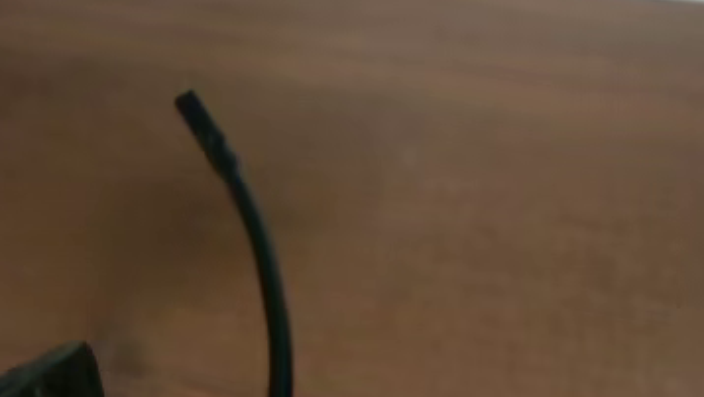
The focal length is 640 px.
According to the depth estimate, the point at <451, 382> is 14.5 in from the camera.
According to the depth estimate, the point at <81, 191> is 18.3 in from the camera.
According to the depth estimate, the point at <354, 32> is 20.5 in from the camera.
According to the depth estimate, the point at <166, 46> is 21.0 in from the camera.
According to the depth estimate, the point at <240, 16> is 21.4 in from the camera.
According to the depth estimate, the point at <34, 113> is 20.1 in from the camera.
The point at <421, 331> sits 15.2 in from the camera.
